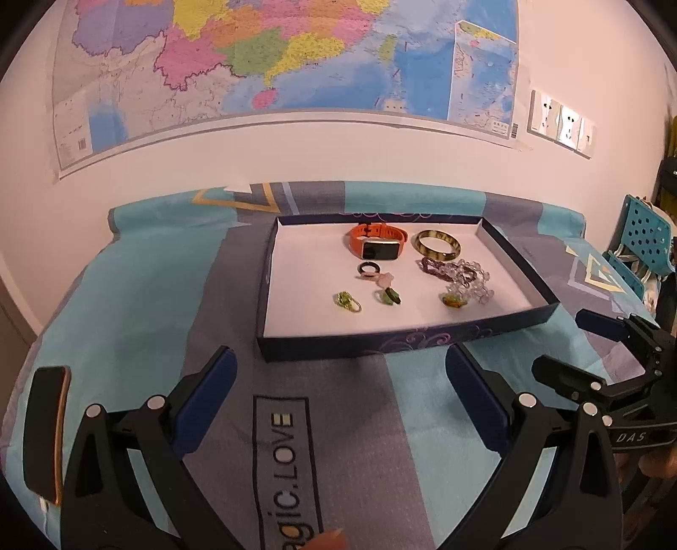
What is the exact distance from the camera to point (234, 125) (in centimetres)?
31.4

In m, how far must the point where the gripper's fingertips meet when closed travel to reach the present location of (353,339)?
0.05

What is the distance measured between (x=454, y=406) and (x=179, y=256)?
13.70 inches

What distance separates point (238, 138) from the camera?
32.9 centimetres

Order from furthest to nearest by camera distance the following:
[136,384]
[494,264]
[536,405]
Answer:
[494,264], [136,384], [536,405]

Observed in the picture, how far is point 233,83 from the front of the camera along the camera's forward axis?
0.28m

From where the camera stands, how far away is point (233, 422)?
146mm

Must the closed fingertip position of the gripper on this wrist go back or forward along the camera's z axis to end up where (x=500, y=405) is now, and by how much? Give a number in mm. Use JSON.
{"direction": "back", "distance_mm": 66}

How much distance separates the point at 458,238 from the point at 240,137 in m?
0.35

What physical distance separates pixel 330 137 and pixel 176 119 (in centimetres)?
24.7

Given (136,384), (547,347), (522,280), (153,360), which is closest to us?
(136,384)

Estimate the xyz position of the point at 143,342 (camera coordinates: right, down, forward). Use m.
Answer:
(-0.184, 0.065, 0.186)

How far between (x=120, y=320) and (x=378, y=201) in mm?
382

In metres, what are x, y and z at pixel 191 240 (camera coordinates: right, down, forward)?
(-0.216, -0.046, 0.330)

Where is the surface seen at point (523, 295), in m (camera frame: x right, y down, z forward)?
(0.220, 0.027, 0.256)

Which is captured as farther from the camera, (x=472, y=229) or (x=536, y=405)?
(x=472, y=229)

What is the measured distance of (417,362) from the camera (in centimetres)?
19.5

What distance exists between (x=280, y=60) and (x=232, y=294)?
1.036 feet

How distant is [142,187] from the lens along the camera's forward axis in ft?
1.12

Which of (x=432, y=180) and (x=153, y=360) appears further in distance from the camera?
(x=432, y=180)

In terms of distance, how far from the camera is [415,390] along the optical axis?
0.575 ft

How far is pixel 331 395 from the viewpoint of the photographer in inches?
6.75

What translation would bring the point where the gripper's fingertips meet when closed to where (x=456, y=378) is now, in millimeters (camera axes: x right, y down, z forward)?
(50, 10, -33)

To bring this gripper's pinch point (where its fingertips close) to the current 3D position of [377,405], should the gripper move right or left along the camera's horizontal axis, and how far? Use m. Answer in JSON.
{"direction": "right", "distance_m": 0.027}

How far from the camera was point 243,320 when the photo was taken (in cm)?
22.0

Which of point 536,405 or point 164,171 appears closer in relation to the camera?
point 536,405

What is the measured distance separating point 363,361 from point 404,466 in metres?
0.09
